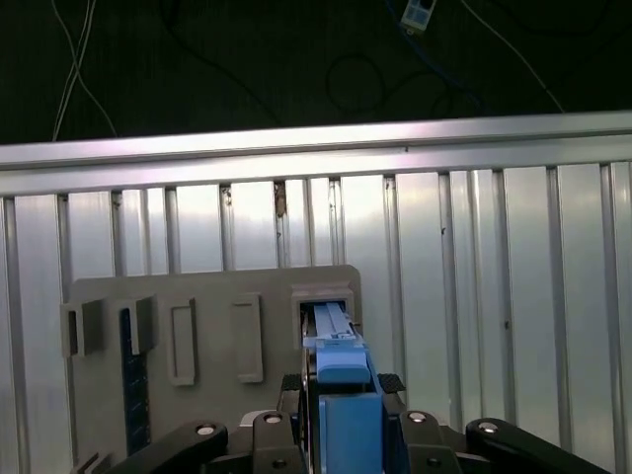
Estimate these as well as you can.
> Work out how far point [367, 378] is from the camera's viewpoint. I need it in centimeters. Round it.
Depth: 13 centimeters.
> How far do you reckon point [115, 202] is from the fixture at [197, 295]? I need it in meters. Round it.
Estimated: 0.09 meters.
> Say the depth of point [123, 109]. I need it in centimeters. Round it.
Point [123, 109] sits about 112 centimeters away.
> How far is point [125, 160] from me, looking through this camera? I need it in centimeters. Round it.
Looks like 28 centimeters.
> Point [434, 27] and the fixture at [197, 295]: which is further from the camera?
Point [434, 27] is the farther one.
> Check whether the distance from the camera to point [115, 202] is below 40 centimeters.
Yes
